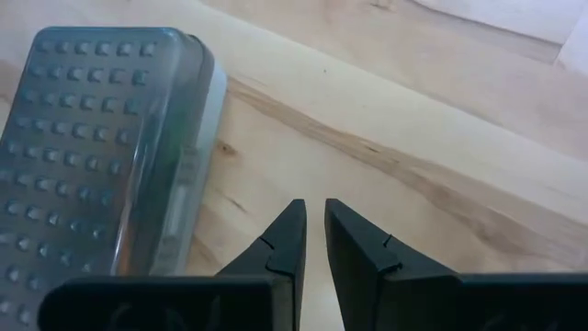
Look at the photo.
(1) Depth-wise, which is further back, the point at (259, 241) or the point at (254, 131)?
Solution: the point at (254, 131)
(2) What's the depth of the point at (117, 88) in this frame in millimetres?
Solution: 166 mm
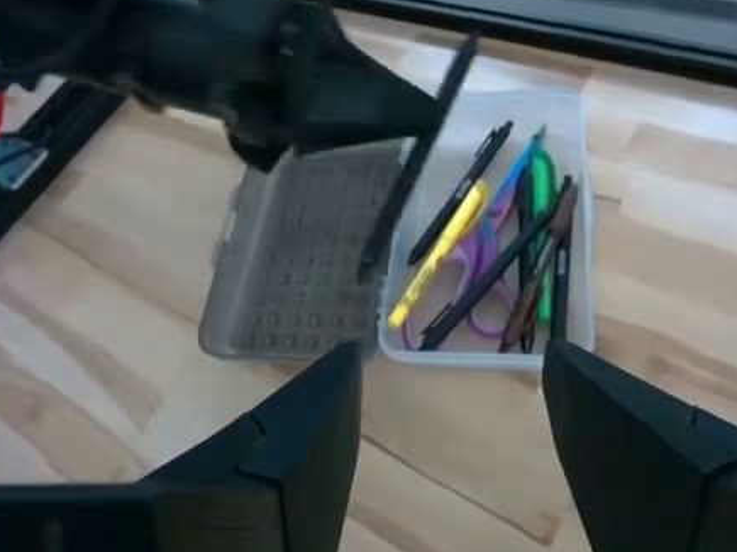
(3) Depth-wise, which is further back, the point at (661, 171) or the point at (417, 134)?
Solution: the point at (661, 171)
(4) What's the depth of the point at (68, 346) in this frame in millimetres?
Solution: 482 mm
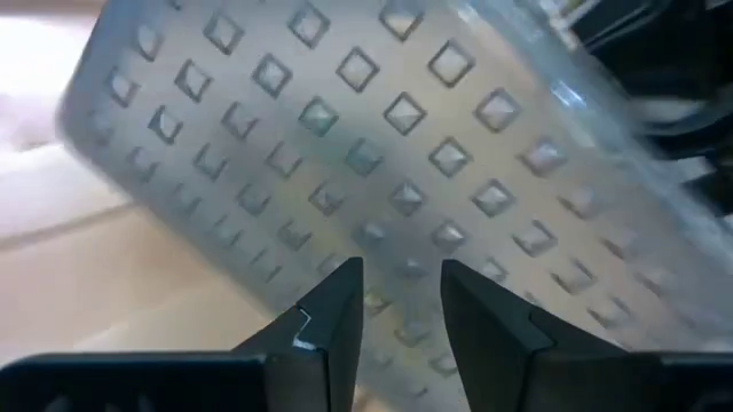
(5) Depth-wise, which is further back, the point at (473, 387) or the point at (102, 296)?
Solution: the point at (102, 296)
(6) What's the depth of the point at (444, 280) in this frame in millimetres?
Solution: 100 mm
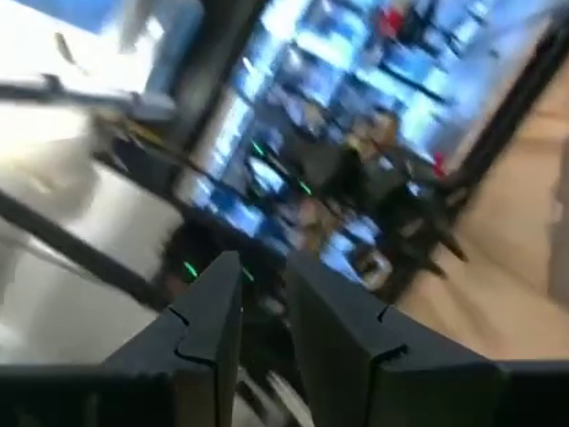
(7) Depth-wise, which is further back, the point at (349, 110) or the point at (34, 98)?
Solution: the point at (349, 110)
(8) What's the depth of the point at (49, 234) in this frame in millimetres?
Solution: 783 mm
